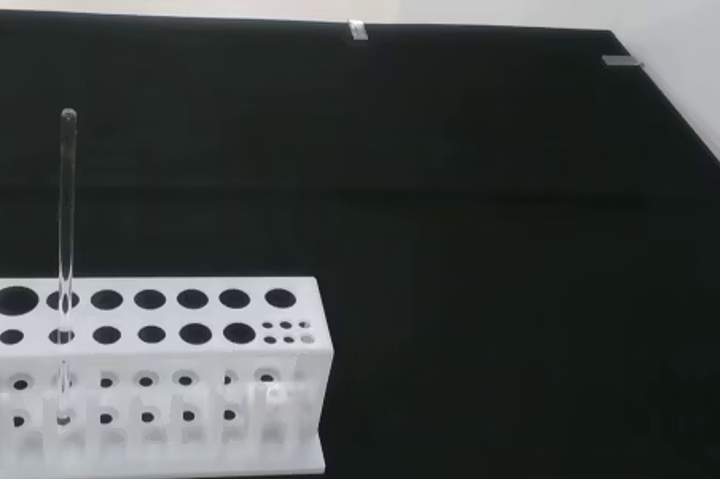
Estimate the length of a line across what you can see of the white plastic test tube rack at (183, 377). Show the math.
Physical span: about 13.1 cm
Opposite edges: (150, 279), (152, 478)
Span in pixels = sqrt((152 - 150)^2 + (478 - 279)^2) = 199 px
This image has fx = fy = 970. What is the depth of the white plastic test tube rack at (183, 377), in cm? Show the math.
Distance from the camera = focal length * physical span / span in pixels = 970 * 13.1 / 199 = 63.9 cm
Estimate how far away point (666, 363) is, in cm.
77.5
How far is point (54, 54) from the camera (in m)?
1.047
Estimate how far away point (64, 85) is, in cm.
100.4
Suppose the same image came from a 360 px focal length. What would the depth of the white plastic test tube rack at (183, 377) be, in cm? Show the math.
Distance from the camera = focal length * physical span / span in pixels = 360 * 13.1 / 199 = 23.7 cm
